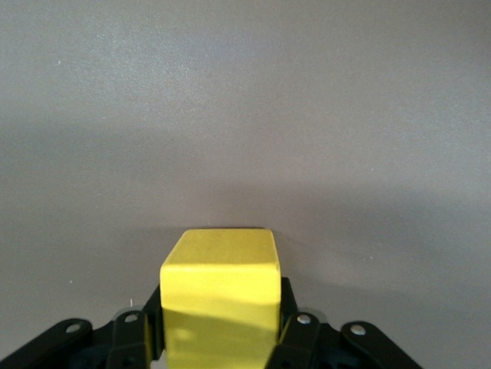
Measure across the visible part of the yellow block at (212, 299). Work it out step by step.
Physical span: about 4.9 cm
Opposite edges: (161, 299), (280, 299)
Apparent span = 280 - 161 = 119 px
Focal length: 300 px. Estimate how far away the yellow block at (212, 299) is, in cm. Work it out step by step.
Distance = focal length * physical span / apparent span = 300 * 4.9 / 119 = 12.4 cm
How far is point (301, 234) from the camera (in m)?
0.167
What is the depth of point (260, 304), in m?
0.120
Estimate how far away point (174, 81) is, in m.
0.158
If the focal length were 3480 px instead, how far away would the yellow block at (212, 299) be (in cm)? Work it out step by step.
Distance = focal length * physical span / apparent span = 3480 * 4.9 / 119 = 143.3 cm
